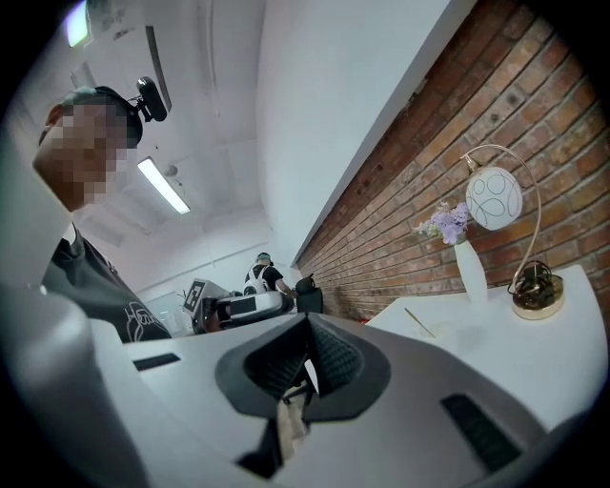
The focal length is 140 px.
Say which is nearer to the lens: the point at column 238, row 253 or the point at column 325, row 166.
The point at column 325, row 166
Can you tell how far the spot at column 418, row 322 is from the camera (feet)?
About 1.4ft
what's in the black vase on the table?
the vase is actually white, and it has flowers in it.
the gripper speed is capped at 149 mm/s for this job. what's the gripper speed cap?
149 mm/s
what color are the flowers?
light purple
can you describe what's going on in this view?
a gripper is in the foreground, next to a white table with a vase of flowers and a lamp against a brick wall. a person wearing a head-mounted device stands on the left, and another person is farther back near some equipment.
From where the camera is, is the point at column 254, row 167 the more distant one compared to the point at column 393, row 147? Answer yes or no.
Yes
